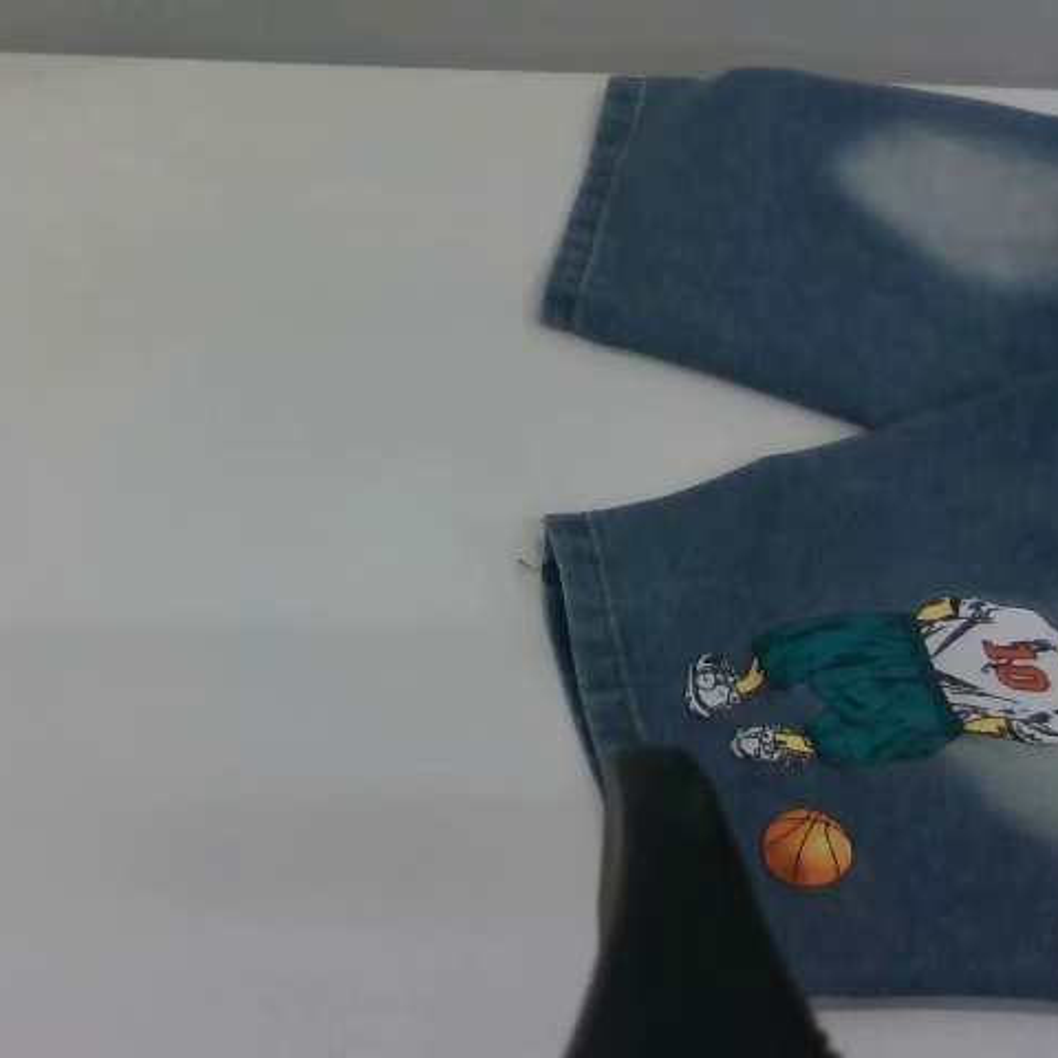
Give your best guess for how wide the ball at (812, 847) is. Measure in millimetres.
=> 28 millimeters
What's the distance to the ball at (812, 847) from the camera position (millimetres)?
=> 443 millimeters
